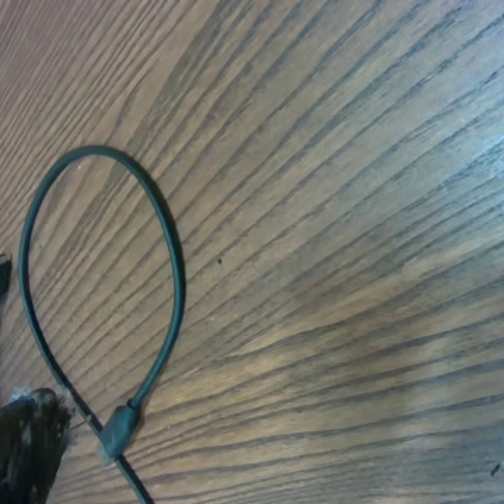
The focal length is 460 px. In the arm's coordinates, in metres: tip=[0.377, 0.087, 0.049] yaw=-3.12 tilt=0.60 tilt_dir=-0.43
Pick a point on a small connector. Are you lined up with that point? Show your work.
Small connector: at (0, 265)
Spot straight below the gripper: (397, 332)
Error right in the picture ~ -0.256 m
Error up in the picture ~ -0.009 m (measured in the arm's xy plane; from this camera angle, the point appears above the landing spot)
Picture right, in the arm's axes = (cos(yaw), sin(yaw)) = (cos(-3.12), sin(-3.12)) = (-1.000, -0.022)
Picture up, in the arm's axes = (-sin(yaw), cos(yaw)) = (0.022, -1.000)
Move = error right * picture right + error up * picture up = -0.256 * (-1.000, -0.022) + (-0.009) * (0.022, -1.000) = (0.256, 0.015) m
Target = tip + move = (0.377, 0.087) + (0.256, 0.015) = (0.633, 0.102) m
Distance to move = sqrt(0.256**2 + 0.015**2) = 0.256 m
Lined up (within 0.02 m)? 0.256 >= 0.02, so no
